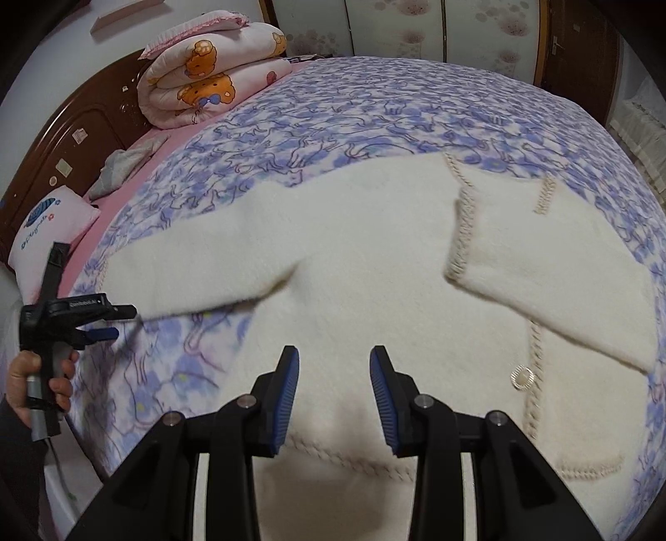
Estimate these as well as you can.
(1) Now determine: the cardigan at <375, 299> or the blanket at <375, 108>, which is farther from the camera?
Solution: the blanket
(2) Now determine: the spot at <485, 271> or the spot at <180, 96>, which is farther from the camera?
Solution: the spot at <180, 96>
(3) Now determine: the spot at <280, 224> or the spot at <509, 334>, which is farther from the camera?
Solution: the spot at <280, 224>
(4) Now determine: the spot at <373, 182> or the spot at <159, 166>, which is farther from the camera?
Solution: the spot at <159, 166>
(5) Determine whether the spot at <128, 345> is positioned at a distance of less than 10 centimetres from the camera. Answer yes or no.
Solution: no
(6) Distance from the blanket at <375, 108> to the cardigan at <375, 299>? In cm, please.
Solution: 52.0 centimetres
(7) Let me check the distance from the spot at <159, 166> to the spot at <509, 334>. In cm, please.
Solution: 77.5 centimetres
